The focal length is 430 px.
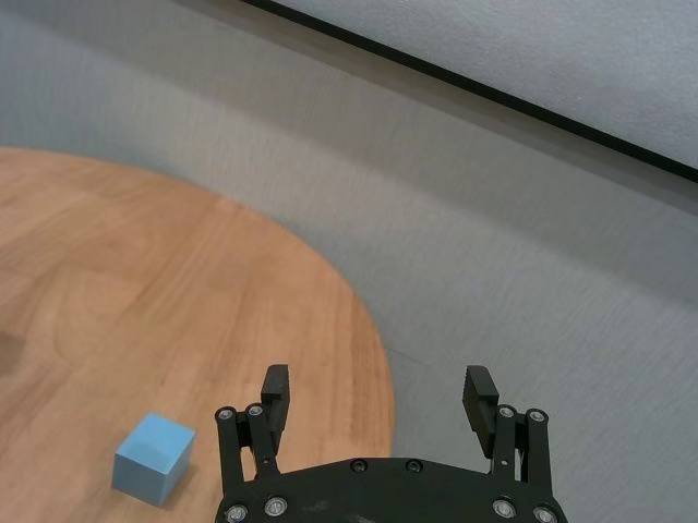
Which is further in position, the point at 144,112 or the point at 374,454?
the point at 144,112

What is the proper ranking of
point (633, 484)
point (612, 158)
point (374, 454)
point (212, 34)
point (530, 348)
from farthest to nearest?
1. point (633, 484)
2. point (530, 348)
3. point (212, 34)
4. point (612, 158)
5. point (374, 454)

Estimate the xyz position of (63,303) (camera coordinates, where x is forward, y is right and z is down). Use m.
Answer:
(0.335, -0.224, 0.031)

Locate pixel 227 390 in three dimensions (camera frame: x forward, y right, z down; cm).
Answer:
(31.5, -8.9, 9.3)

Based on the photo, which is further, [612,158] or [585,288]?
[585,288]

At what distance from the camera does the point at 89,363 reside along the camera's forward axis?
29.6cm

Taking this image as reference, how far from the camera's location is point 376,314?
1.980 feet

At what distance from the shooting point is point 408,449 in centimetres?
68.4

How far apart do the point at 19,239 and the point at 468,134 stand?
1.501 ft

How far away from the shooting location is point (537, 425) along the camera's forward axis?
5.27 inches

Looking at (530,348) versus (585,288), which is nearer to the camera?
(585,288)

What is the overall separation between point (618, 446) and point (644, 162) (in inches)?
15.24

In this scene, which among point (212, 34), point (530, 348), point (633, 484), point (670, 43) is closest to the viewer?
point (670, 43)

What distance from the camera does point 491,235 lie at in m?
0.520

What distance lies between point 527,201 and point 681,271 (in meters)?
0.188

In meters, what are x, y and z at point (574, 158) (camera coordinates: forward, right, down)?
(0.463, 0.244, -0.115)

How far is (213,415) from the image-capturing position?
293 millimetres

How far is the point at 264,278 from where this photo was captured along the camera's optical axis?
45.7 cm

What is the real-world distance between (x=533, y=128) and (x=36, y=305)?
0.493 m

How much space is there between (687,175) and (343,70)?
1.245ft

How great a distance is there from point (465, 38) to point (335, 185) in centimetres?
22.0

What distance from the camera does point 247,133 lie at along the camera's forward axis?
552mm

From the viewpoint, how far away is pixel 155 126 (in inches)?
22.95
